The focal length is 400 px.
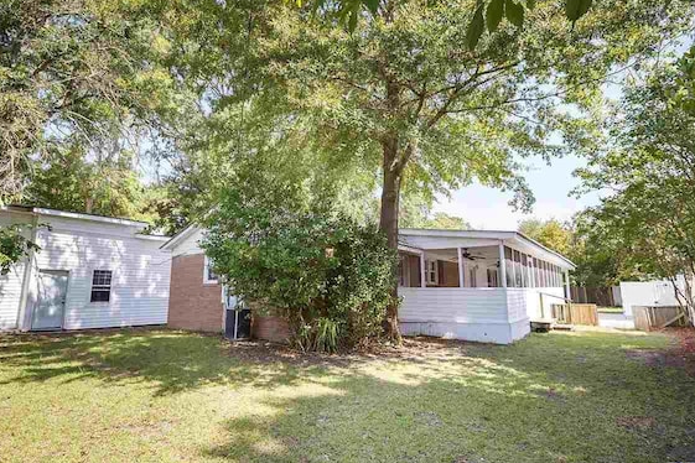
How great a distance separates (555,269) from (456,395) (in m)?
20.6

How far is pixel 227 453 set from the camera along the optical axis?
13.3 feet

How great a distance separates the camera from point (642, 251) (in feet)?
30.3

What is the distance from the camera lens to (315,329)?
9701 millimetres

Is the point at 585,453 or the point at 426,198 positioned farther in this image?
the point at 426,198

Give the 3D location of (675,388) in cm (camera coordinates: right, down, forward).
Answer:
(533, 254, 649)

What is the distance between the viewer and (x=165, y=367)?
8063 millimetres

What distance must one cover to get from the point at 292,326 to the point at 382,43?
263 inches

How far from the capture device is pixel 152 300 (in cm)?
1691

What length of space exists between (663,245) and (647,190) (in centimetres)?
167

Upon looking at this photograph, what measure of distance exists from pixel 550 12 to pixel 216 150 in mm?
8412

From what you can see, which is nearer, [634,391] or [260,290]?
[634,391]

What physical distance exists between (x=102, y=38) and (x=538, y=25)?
33.0 feet

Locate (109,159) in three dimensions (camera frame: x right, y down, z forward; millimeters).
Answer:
(-6850, -2093, 11421)

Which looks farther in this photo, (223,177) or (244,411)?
(223,177)

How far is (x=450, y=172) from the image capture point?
12.4 meters

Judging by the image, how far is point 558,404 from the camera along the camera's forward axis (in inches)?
223

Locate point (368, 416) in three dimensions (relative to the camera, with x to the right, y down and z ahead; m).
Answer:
(0.27, 2.40, 5.20)

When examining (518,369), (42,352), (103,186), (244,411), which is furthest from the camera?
(103,186)

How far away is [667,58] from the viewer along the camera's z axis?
279 inches

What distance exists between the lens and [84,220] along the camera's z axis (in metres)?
14.7

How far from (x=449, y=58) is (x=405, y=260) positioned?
8.27 meters

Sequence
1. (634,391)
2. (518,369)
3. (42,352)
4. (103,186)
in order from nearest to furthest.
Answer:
(634,391) → (518,369) → (42,352) → (103,186)
